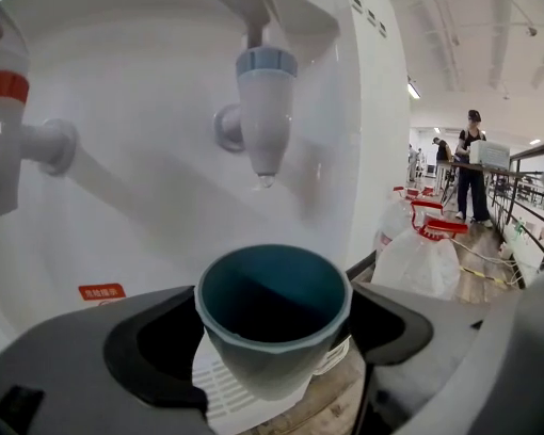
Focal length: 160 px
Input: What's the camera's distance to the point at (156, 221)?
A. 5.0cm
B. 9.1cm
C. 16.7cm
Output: B
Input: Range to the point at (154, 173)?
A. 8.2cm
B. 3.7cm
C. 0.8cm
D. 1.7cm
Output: A
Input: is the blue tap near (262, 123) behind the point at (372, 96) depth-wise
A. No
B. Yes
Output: A
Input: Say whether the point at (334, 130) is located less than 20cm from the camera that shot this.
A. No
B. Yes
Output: B
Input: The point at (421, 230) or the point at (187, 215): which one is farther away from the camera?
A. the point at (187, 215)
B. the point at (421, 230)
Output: B
